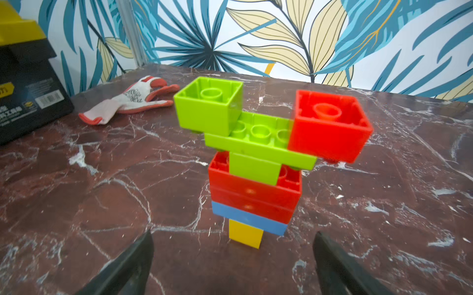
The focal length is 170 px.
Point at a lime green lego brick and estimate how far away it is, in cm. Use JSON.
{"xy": [207, 116], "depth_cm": 9.1}
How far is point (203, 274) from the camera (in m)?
0.15
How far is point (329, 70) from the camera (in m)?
0.52
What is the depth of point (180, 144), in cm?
29.2
